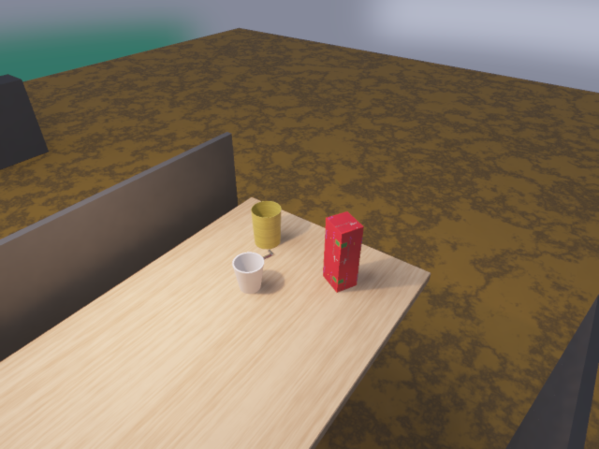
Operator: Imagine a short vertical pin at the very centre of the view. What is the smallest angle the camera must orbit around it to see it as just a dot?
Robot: 54 deg
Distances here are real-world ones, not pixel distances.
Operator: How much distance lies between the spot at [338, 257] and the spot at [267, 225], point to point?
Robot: 24 cm
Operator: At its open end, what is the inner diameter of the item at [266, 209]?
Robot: 8 cm
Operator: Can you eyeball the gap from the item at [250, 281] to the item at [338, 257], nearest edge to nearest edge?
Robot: 15 cm
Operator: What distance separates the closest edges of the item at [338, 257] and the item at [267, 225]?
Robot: 16 cm
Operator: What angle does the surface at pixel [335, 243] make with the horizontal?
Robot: 90 deg
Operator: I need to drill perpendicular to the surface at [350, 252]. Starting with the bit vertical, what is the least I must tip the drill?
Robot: 90 deg
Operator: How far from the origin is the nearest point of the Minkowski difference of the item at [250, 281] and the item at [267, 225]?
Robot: 11 cm
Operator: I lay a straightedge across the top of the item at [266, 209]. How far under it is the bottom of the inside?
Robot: 11 cm
